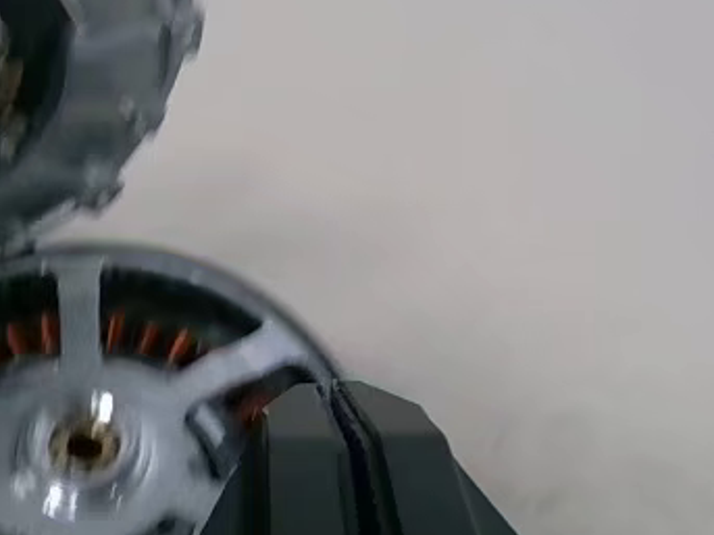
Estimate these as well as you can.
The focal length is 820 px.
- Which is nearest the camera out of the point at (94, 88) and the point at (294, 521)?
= point at (294, 521)
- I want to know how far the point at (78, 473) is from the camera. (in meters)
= 0.119
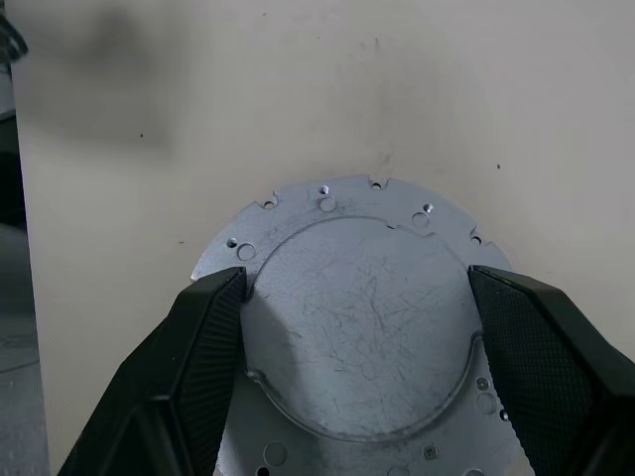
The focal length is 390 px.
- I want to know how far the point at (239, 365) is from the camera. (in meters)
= 0.088
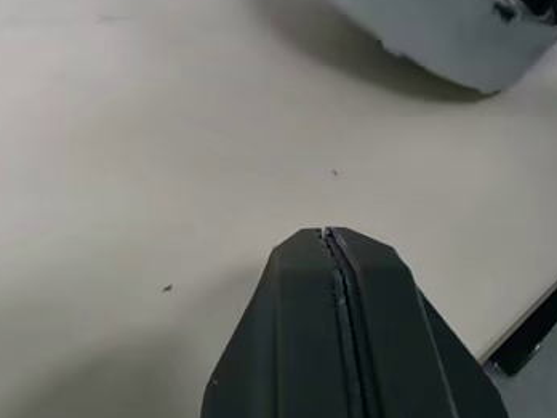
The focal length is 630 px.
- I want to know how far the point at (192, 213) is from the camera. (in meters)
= 0.144
